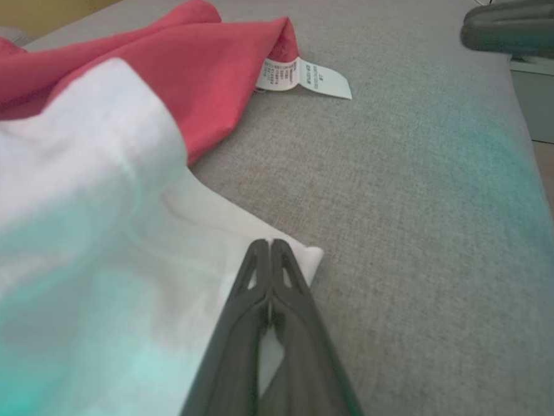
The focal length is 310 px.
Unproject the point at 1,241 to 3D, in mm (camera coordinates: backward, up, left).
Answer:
(-64, -7, 61)

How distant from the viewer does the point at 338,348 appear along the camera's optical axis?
0.09m

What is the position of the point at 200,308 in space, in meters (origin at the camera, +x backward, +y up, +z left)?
(-0.094, -0.032, 0.024)

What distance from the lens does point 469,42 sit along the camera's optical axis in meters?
0.10

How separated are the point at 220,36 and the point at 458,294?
15.9 cm

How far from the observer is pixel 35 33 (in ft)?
1.82

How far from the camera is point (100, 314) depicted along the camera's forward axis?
85 mm

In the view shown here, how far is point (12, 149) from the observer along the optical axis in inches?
2.95

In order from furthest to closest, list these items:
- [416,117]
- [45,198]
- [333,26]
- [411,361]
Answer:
1. [333,26]
2. [416,117]
3. [411,361]
4. [45,198]

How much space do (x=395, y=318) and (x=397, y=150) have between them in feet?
0.29

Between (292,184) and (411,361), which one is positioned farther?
(292,184)

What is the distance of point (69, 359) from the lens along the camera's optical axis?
7.8 centimetres

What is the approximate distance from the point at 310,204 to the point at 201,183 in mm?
45

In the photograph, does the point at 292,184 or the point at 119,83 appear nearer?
the point at 119,83

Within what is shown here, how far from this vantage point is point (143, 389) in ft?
0.26

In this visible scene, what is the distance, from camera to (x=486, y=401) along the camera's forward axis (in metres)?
0.09

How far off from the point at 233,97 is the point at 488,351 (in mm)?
149

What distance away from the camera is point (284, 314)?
0.240ft

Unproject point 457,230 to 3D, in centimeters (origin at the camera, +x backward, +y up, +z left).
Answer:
(-12.9, -1.0, -7.6)

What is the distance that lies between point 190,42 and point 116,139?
9.1 centimetres

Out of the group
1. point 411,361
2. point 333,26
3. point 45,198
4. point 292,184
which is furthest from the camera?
point 333,26

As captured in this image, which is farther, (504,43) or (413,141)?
(413,141)

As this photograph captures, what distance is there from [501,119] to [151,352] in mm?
228
